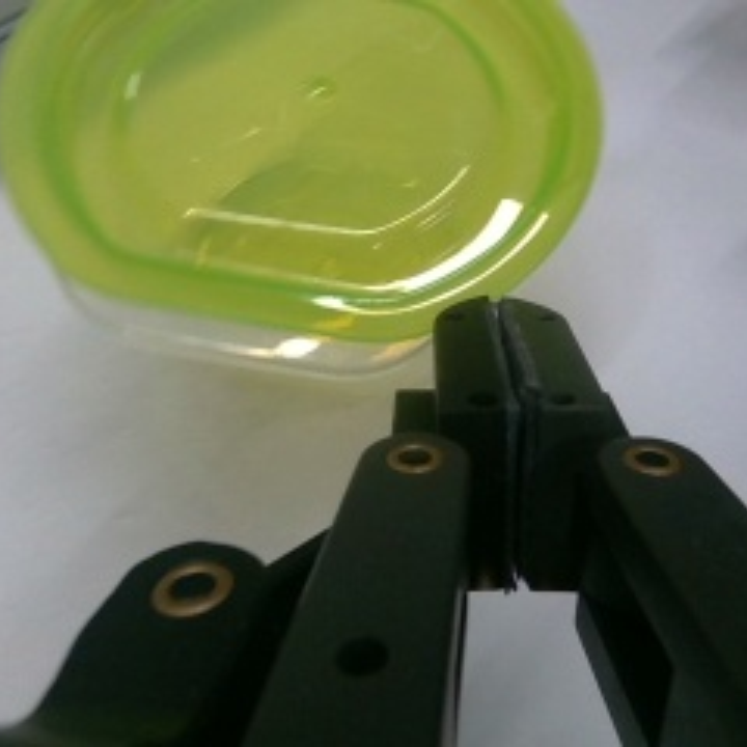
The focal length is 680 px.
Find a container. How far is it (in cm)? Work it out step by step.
Position in the image: (303, 154)
Edge pixels: (10, 194), (586, 194)
Apparent size = 586 - 10 = 576 px
Real size ≈ 14.9 cm
Distance from the camera = focal length * real size / apparent size = 680 * 14.9 / 576 = 17.6 cm
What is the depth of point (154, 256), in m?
0.163
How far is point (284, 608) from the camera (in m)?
0.066
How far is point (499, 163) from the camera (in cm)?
18.7
